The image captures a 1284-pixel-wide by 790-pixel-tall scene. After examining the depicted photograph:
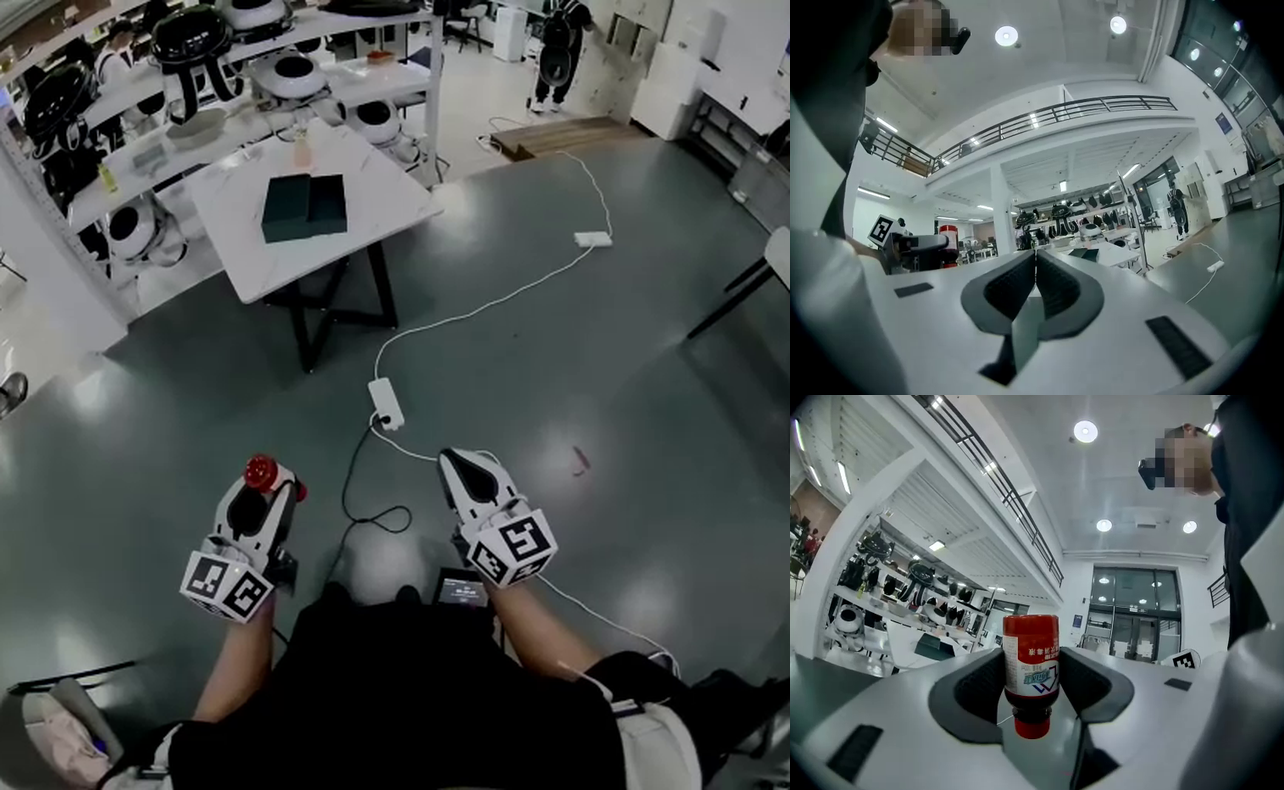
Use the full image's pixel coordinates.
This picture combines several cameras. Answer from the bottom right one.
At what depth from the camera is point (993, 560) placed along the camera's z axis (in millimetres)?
3262

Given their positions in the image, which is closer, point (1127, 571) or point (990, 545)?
point (990, 545)

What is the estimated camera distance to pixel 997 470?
6.115ft

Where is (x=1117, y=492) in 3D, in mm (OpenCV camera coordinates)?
(2183, -2626, 2562)

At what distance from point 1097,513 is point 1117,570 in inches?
97.30

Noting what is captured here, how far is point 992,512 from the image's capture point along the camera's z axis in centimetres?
169.9

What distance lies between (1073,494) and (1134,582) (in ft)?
12.601

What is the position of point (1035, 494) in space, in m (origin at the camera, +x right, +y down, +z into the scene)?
(-0.030, -2.927, 3.244)

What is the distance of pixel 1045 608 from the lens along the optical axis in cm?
504.2

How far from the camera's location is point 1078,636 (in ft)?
13.622

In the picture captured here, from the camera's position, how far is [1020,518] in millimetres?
2618

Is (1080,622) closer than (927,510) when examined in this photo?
No

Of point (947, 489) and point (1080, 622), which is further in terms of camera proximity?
point (1080, 622)

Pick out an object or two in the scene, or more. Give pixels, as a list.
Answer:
- small bottle (1030, 665)

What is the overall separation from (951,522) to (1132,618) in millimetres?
5842

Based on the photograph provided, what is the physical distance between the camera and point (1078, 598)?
4.676 meters

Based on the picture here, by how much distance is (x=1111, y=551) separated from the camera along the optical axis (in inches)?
173.26

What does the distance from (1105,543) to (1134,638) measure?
139.09 inches
